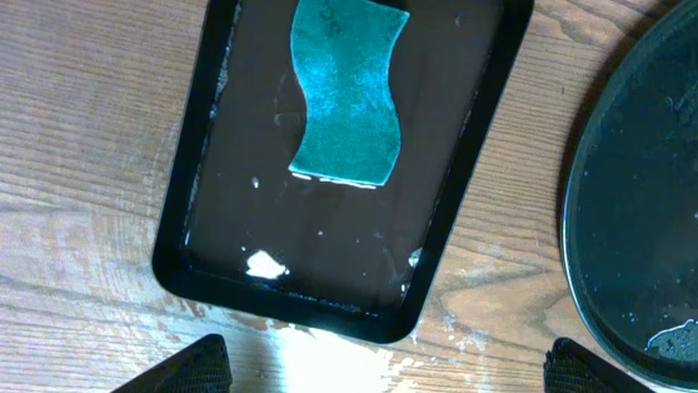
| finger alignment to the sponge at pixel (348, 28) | Left 1.0 inches; up 2.6 inches |
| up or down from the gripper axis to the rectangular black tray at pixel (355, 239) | Down |
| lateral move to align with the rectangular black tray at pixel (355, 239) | Left 1.0 inches |
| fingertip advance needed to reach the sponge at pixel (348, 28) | 9.0 inches |
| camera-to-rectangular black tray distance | 12.3 inches |
